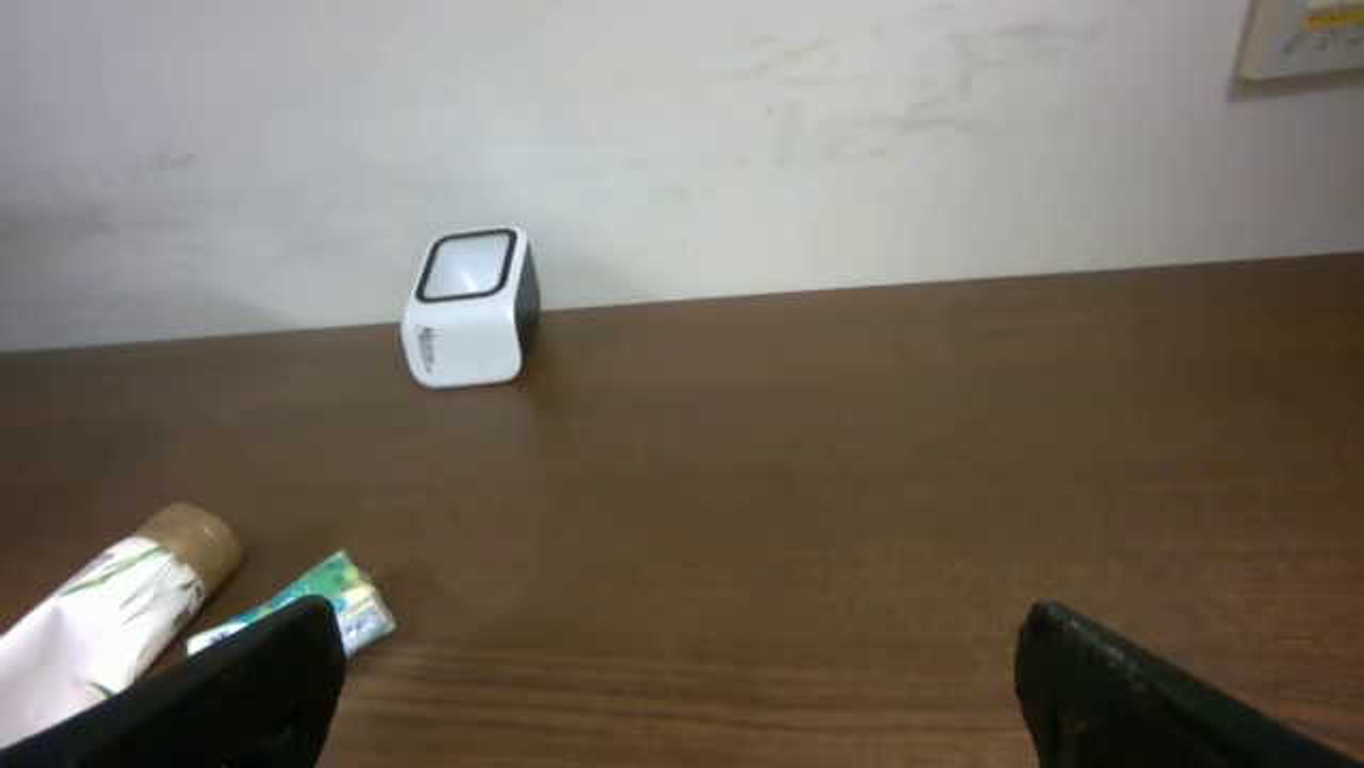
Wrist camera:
[INFO] camera-to-scanner distance: 0.522 m
[INFO] sensor-to-tube distance: 0.307 m
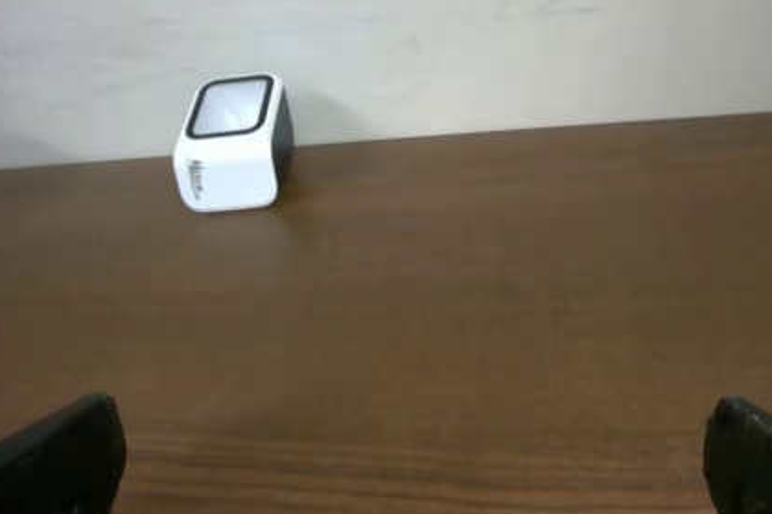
[INFO] camera-to-scanner distance: 0.520 m
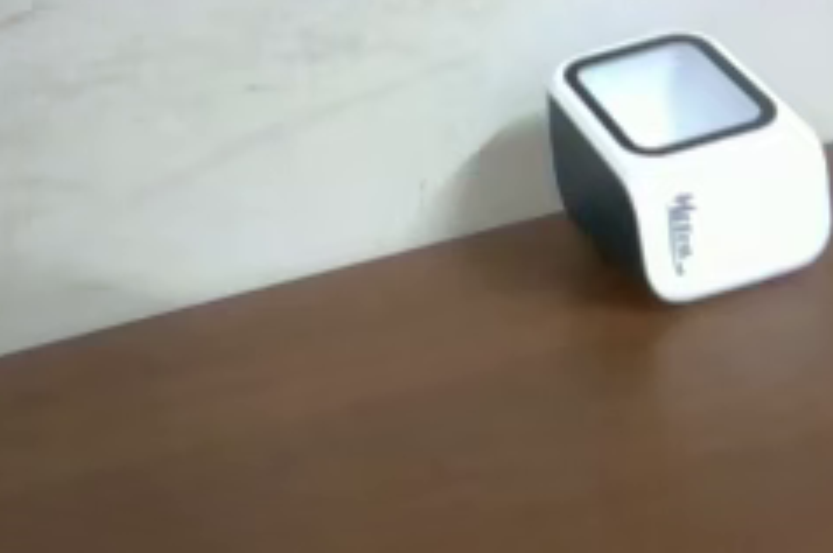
[INFO] camera-to-scanner distance: 0.494 m
